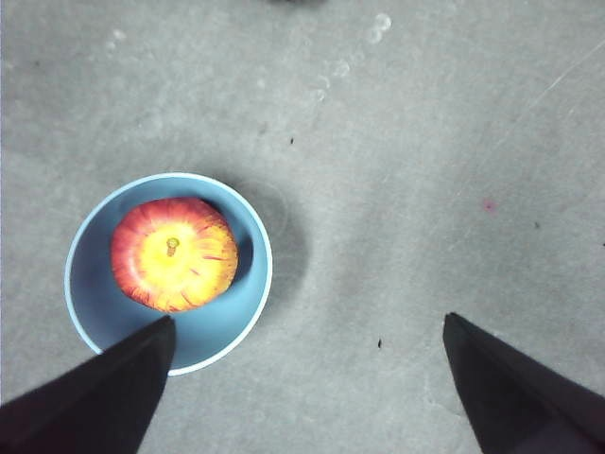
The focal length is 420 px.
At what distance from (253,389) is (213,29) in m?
0.284

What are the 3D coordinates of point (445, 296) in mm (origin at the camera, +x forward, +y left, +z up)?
(306, -97, -51)

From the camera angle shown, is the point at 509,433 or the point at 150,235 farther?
the point at 150,235

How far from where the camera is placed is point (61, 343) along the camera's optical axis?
293 mm

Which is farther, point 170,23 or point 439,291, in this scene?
point 170,23

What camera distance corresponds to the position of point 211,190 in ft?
0.902

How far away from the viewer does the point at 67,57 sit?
34.5cm

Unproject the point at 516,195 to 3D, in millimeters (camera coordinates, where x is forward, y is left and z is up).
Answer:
(326, -157, 23)

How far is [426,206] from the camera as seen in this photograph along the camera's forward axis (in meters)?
0.323

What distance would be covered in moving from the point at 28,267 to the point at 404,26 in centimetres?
34.7

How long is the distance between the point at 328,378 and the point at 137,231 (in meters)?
0.158

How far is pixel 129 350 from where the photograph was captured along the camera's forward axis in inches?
3.89

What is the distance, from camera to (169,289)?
241mm

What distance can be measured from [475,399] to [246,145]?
10.50 inches

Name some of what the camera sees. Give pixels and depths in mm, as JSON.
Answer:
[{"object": "table", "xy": [425, 142], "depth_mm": 336}]

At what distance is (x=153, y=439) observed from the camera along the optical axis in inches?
11.02

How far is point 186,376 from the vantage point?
0.952 ft

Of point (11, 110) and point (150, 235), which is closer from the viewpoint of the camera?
point (150, 235)
